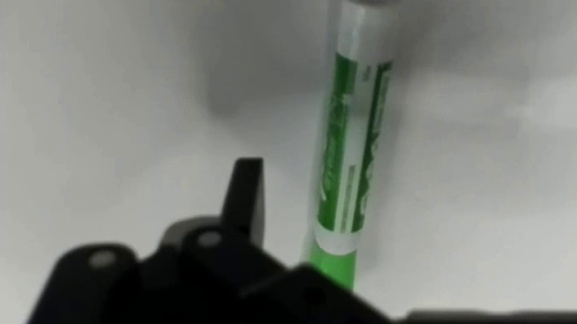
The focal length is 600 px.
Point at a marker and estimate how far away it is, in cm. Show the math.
Position in the image: (356, 135)
Edge pixels: (321, 135), (378, 141)
Size in the image = sqrt((378 - 321)**2 + (141 - 135)**2) = 57 px
Actual size ~ 1.8 cm
Depth = focal length * actual size / size in the image = 600 * 1.8 / 57 = 18.9 cm
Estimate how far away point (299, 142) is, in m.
0.21
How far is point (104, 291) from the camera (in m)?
0.10
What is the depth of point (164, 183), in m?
0.21
